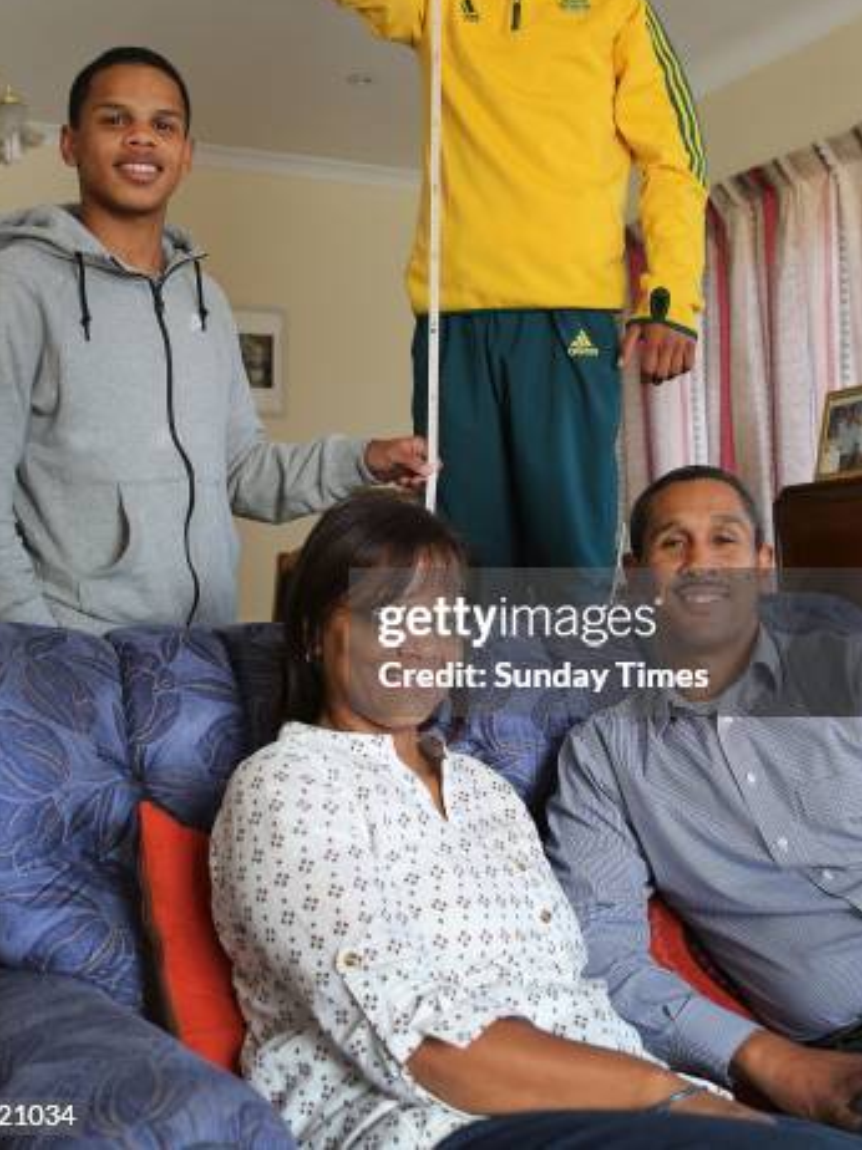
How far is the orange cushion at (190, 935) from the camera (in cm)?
152.4
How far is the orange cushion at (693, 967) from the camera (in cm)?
184.0
